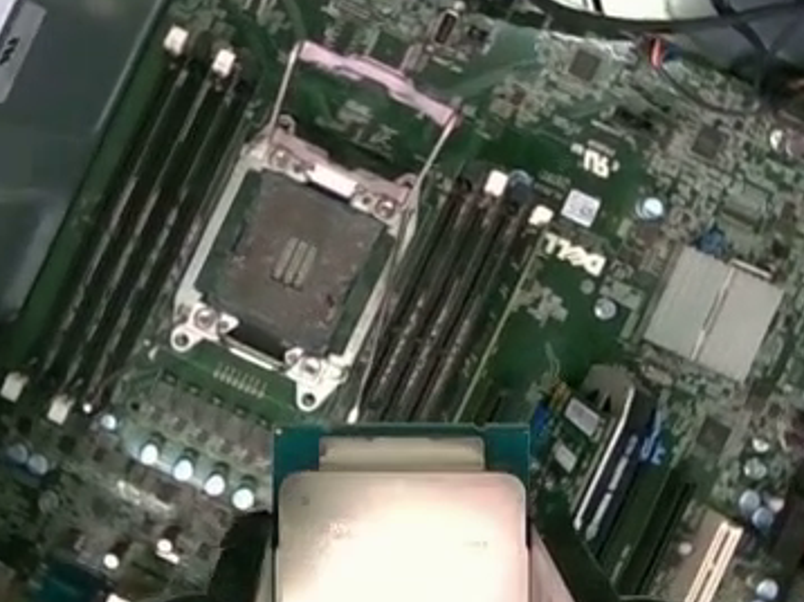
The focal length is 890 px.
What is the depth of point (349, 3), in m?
0.361
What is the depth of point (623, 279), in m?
0.360
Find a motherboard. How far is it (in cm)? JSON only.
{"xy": [371, 198], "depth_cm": 35.4}
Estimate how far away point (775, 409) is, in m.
0.359
